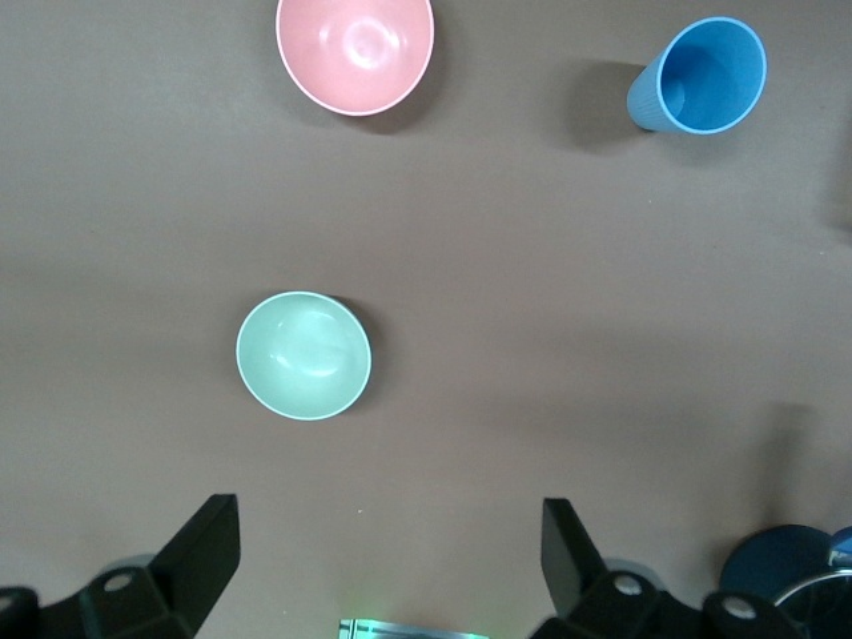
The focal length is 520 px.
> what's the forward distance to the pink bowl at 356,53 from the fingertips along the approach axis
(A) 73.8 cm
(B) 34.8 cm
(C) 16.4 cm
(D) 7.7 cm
B
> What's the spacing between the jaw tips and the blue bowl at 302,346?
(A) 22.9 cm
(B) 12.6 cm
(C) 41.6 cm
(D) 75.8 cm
C
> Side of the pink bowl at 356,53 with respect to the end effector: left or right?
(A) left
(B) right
A
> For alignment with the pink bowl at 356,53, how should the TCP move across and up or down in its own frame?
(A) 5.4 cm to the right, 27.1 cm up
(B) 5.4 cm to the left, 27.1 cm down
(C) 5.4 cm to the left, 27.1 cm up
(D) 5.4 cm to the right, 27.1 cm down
C
